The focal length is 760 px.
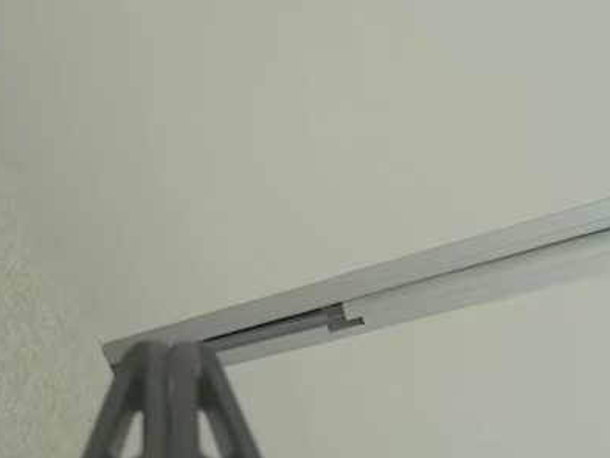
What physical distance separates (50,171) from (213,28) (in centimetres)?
19.9

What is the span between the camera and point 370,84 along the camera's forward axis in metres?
0.67

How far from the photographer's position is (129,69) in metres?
0.67

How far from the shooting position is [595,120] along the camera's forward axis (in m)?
0.66

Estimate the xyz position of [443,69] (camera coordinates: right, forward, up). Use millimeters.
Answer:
(107, 649, 126)

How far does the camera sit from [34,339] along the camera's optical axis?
0.33 metres

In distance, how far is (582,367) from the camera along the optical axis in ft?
2.30

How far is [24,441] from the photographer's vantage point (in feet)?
0.93

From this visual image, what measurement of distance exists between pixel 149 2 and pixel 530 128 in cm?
33.1

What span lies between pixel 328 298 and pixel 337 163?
12.8 centimetres

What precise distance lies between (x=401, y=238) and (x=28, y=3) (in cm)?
39.0

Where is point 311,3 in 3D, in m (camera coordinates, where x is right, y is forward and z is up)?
(0.002, 0.634, 0.178)

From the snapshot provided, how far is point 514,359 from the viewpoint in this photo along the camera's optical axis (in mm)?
704

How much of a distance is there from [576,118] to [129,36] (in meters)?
0.37

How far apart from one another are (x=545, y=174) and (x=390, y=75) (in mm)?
154

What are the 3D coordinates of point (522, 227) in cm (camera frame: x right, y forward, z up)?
(18.2, 69.0, -0.1)

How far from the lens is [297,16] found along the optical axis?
0.64 meters

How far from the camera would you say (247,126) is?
2.260 ft
